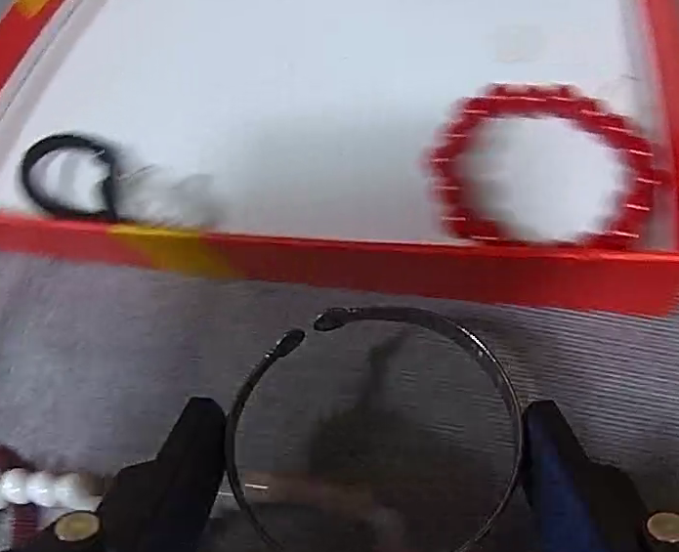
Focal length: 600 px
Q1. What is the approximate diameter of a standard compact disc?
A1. About 12 centimetres

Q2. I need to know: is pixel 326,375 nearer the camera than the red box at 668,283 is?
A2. No.

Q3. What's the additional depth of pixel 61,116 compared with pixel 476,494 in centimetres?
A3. 9.0 centimetres.

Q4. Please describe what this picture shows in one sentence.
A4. A gripper holds a thin, open metal bangle above a grey fabric surface, beside a red-edged tray with a white interior that contains a red beaded bracelet and a black loop.

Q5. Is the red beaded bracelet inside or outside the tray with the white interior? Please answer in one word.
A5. Inside

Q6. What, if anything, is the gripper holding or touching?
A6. A thin metal bangle

